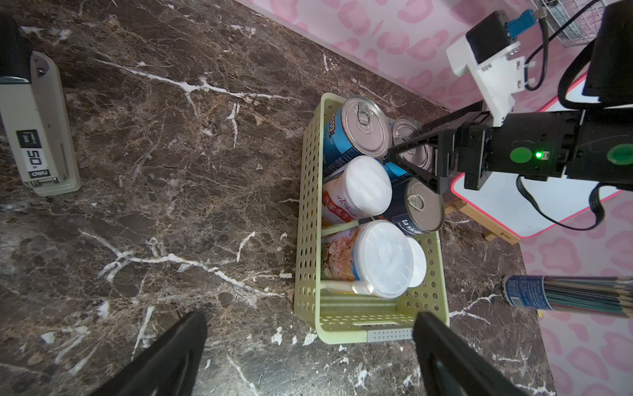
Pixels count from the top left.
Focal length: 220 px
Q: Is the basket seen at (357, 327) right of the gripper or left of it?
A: right
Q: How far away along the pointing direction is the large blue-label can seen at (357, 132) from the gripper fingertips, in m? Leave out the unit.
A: 0.212
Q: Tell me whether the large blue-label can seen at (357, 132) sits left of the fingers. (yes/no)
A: no
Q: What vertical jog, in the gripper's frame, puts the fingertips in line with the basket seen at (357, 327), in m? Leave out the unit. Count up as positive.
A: -0.148
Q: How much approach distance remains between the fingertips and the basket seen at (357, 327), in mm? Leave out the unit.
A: 99
